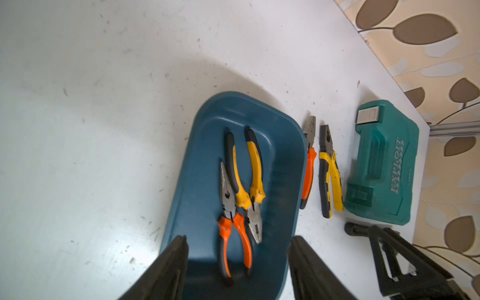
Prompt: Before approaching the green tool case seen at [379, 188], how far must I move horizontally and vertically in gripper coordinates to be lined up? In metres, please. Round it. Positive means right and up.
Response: (+0.29, -0.13)

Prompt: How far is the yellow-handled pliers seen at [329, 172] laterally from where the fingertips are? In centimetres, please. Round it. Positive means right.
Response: +18

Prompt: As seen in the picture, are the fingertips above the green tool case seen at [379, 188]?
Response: no

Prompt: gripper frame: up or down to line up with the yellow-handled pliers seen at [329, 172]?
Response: down

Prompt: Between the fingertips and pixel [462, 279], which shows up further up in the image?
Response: the fingertips

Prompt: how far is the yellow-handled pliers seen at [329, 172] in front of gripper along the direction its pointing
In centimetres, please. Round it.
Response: 22

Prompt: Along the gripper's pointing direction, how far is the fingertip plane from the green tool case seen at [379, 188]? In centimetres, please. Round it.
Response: 21

